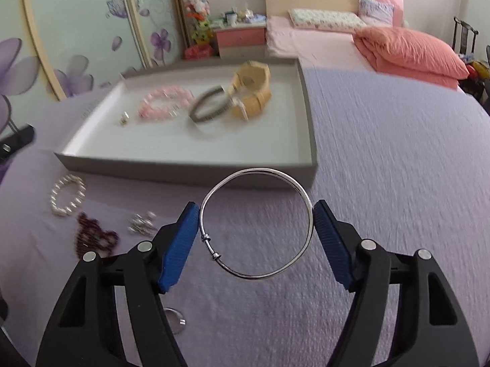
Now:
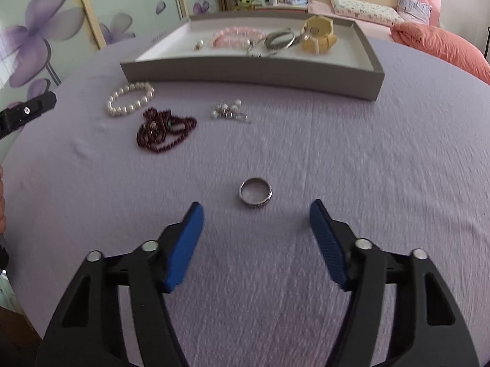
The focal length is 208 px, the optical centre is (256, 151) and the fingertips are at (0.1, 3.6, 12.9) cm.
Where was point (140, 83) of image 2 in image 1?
[74, 175]
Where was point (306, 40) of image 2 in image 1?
[234, 106]
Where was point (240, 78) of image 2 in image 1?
[154, 178]
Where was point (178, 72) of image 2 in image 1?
[100, 168]
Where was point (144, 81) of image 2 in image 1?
[78, 173]
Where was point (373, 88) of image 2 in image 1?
[304, 181]
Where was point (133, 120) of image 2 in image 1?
[71, 223]
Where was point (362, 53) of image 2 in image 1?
[302, 110]
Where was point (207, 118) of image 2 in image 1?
[127, 232]
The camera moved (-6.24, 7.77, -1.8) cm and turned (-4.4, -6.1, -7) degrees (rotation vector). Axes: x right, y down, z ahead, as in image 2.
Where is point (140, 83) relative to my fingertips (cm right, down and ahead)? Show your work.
In image 1: (74, 175)
Lens distortion: too large to triangulate
Depth by eye ≈ 23.0 cm
Right of the camera ≈ -15.3 cm
Down from the camera ≈ -9.0 cm
Offset = (right, down, depth) - fingertips = (-15.3, -9.0, 23.0) - (0.1, 3.6, 12.9) = (-15.4, -12.6, 10.1) cm
Is that point where the fingertips would close? no
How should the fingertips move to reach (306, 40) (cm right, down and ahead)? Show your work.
In image 1: (234, 106)
Lens distortion: too large to triangulate
Depth by eye ≈ 23.8 cm
Right of the camera ≈ 6.5 cm
Down from the camera ≈ -14.6 cm
Offset = (right, down, depth) - fingertips = (6.5, -14.6, 23.8) - (0.1, 3.6, 12.9) = (6.4, -18.2, 10.9) cm
Is that point where the fingertips would close? no
